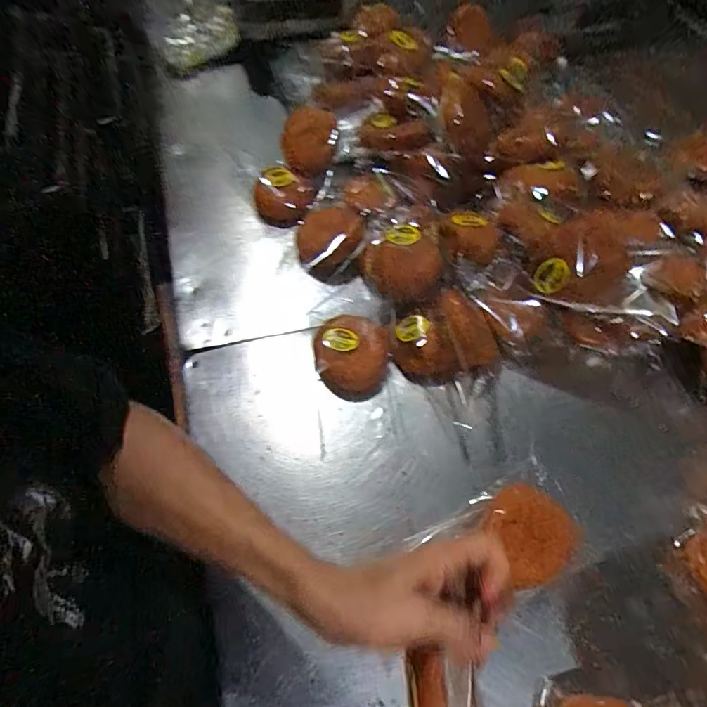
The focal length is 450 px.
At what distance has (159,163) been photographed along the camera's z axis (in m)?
0.83

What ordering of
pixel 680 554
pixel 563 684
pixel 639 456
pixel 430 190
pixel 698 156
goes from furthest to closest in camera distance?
pixel 698 156, pixel 430 190, pixel 639 456, pixel 680 554, pixel 563 684

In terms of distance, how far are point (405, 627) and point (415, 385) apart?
33.2 centimetres

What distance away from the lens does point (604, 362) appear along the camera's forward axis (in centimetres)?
60.2

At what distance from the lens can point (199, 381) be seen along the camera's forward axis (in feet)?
1.86

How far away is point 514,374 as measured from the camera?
1.855 feet

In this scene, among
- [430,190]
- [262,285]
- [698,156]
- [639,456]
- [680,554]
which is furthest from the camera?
[698,156]

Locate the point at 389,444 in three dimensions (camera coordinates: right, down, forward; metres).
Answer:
(0.042, 0.107, 0.531)

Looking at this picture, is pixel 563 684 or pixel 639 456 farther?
pixel 639 456

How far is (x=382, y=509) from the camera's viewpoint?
1.625 feet

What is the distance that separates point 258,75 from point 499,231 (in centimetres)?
68.1

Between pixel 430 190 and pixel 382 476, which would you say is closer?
pixel 382 476

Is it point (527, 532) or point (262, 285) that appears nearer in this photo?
point (527, 532)

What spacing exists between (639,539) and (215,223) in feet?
2.29

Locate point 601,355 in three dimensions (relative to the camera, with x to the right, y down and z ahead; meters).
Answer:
(0.327, 0.002, 0.598)

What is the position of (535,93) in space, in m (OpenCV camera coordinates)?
(0.348, -0.495, 0.866)

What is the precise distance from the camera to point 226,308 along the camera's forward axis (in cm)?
62.6

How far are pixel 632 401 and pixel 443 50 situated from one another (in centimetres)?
66.3

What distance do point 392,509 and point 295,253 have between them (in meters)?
0.38

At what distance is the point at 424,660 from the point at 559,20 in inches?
46.73

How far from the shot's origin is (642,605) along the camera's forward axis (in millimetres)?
465

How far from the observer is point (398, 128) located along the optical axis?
67.6cm

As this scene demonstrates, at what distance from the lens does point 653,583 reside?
1.551ft
